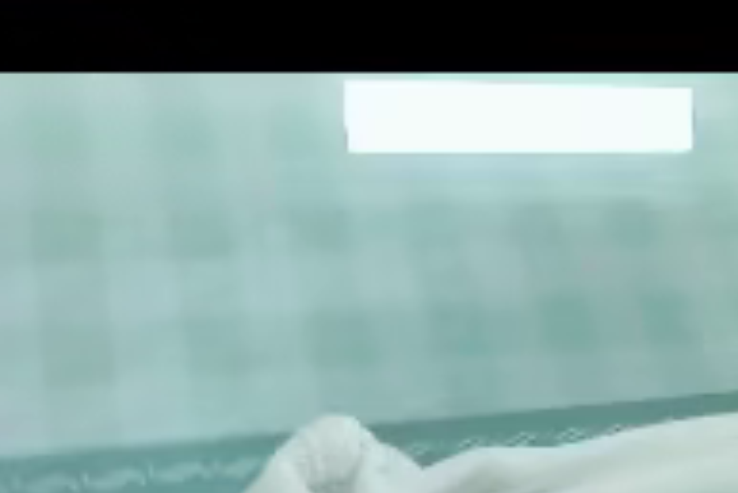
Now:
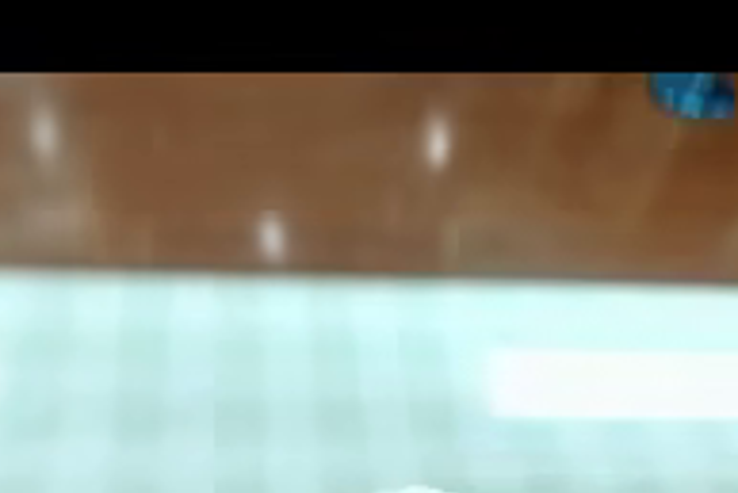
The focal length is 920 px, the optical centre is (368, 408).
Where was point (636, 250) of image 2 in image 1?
out of view
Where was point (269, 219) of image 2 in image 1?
out of view
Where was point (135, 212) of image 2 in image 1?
out of view
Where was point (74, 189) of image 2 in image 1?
out of view
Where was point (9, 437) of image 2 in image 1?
out of view
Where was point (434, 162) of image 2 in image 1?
out of view
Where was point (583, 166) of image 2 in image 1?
out of view
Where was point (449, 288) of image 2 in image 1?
out of view
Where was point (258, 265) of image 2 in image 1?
out of view
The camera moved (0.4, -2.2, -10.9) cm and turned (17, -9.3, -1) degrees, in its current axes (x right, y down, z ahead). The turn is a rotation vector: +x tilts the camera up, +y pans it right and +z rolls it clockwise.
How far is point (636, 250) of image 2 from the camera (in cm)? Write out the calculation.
Same point in image 1: out of view, so can't triangulate
Depth by eye: about 85.5 cm
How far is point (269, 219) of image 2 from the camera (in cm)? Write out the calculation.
Same point in image 1: out of view, so can't triangulate
Depth by eye: about 81.6 cm
